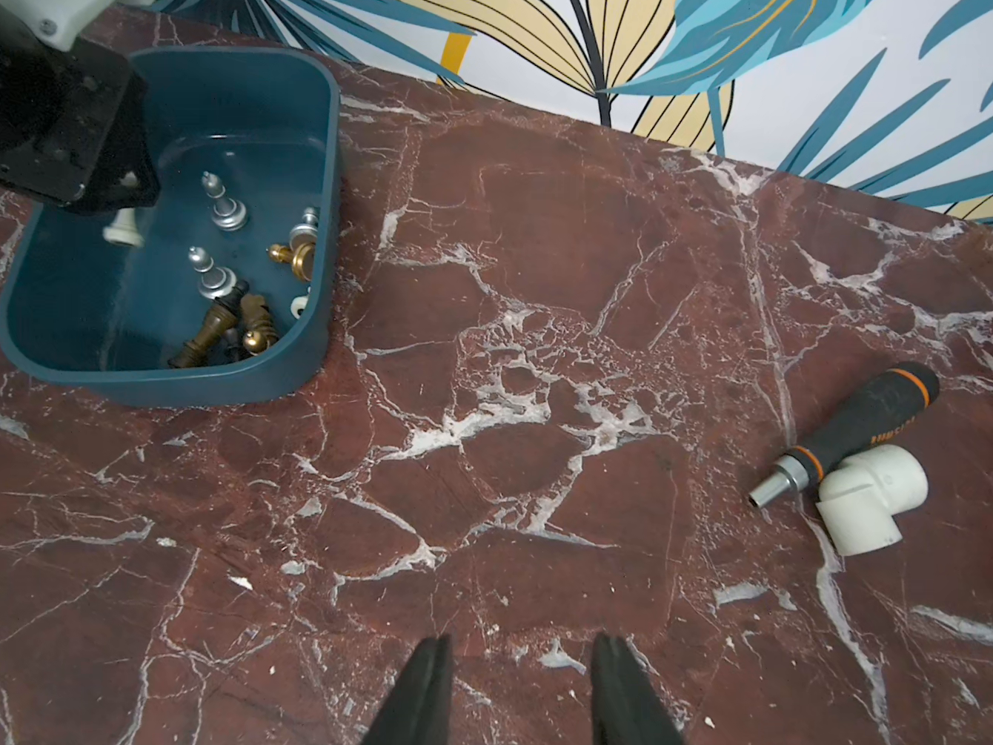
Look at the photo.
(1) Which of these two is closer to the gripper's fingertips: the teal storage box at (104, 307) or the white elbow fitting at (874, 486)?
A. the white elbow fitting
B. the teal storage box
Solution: A.
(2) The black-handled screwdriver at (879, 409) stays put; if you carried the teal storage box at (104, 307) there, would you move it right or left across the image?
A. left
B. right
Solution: B.
